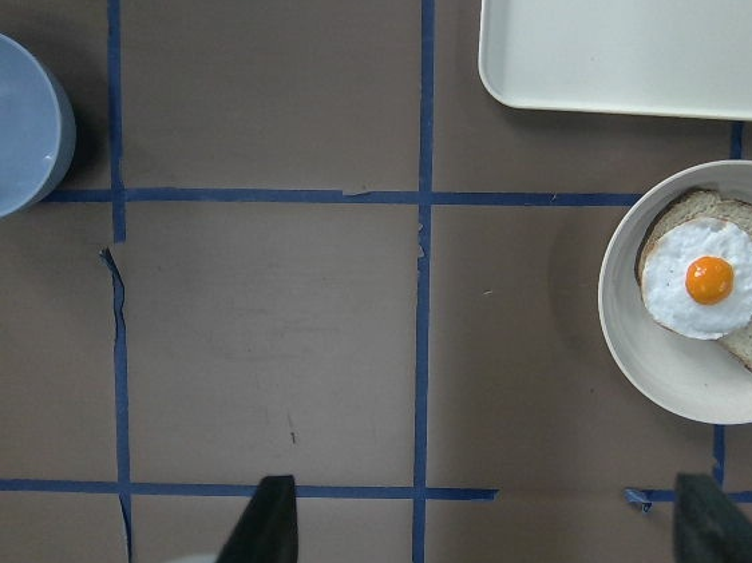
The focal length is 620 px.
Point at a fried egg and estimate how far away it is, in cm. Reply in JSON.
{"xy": [703, 272], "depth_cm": 45.3}
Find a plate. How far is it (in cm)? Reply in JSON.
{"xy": [693, 379], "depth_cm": 48.9}
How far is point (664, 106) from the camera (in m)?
0.477
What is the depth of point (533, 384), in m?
0.496
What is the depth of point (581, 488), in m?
0.502
